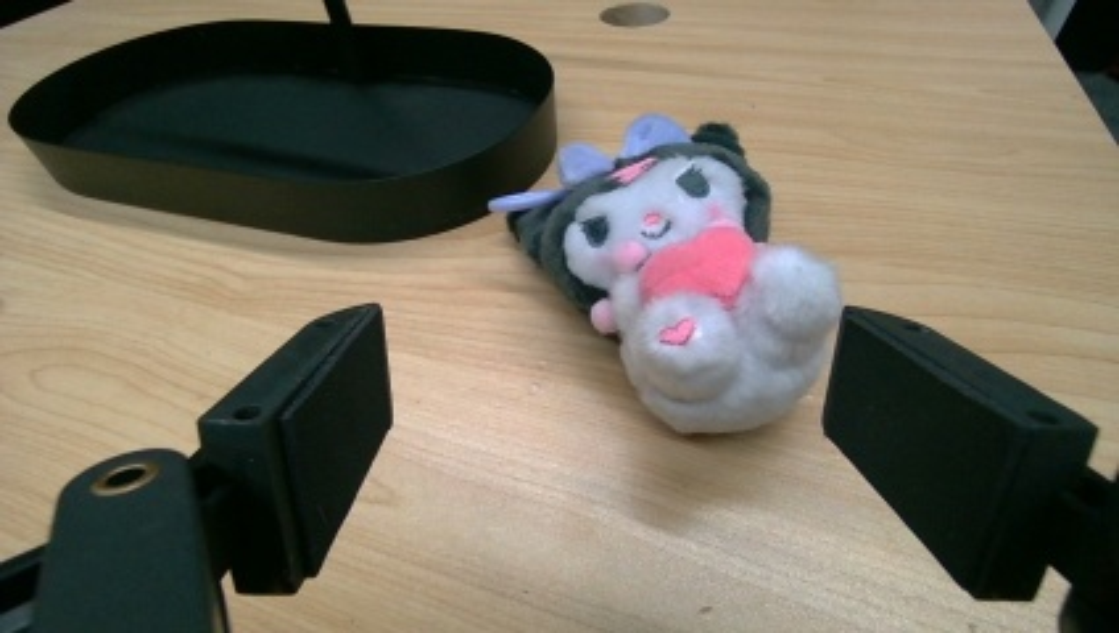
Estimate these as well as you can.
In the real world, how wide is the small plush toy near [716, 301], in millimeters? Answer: 65 mm
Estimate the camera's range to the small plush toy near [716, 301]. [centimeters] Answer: 13.5 cm
